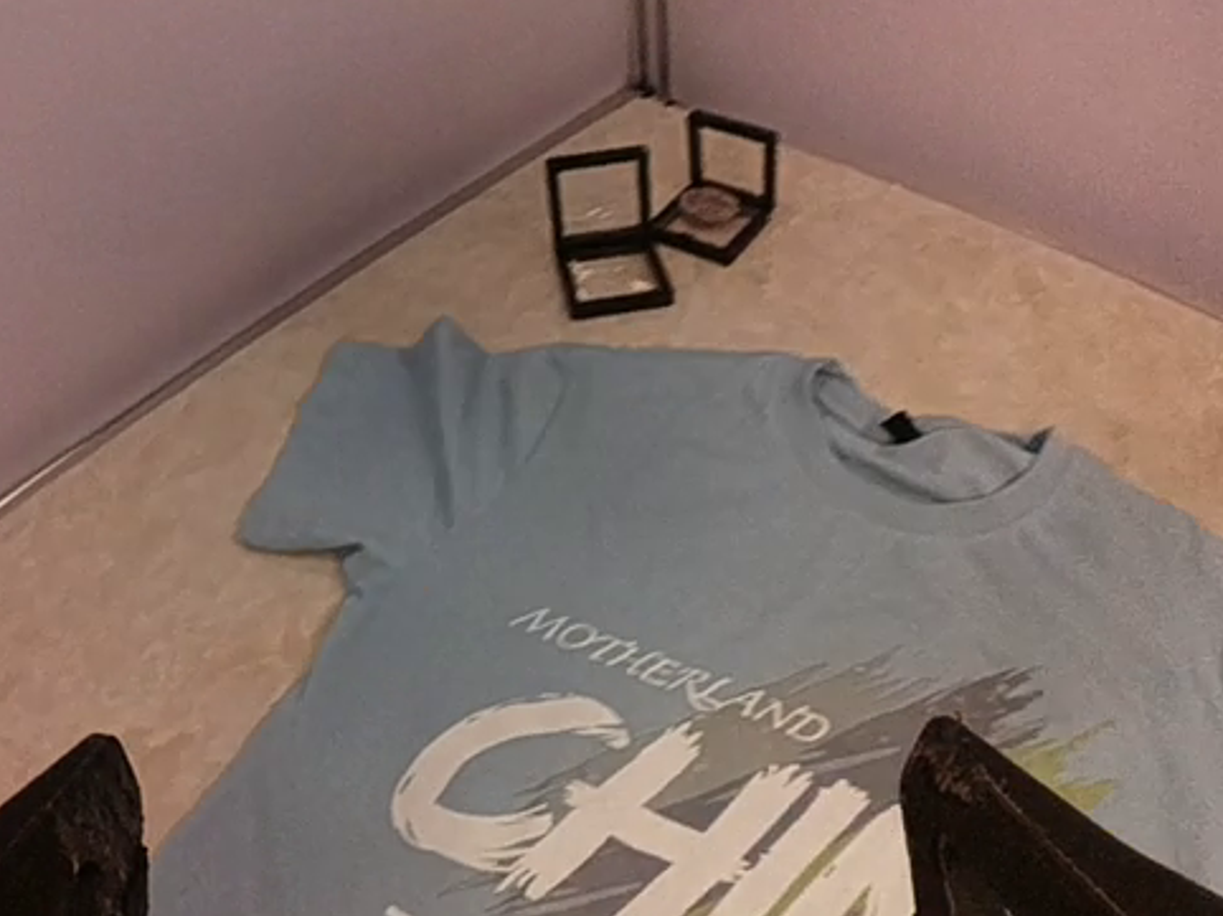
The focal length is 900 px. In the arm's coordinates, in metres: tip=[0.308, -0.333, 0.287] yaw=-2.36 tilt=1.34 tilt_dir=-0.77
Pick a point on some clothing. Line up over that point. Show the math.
Clothing: at (660, 620)
Spot straight below the gripper: below the picture
Error right in the picture ≈ 0.043 m
Error up in the picture ≈ 0.192 m
Picture right, in the arm's axes = (cos(yaw), sin(yaw)) = (cos(-2.36), sin(-2.36)) = (-0.710, -0.704)
Picture up, in the arm's axes = (-sin(yaw), cos(yaw)) = (0.704, -0.710)
Move = error right × picture right + error up × picture up = 0.043 × (-0.710, -0.704) + 0.192 × (0.704, -0.710) = (0.105, -0.167) m
Target = tip + move = (0.308, -0.333) + (0.105, -0.167) = (0.413, -0.500) m
Length of the move = √(0.105² + (-0.167)²) = 0.197 m
Lined up to begin with (within 0.02 m)? 0.197 ≥ 0.02, so no
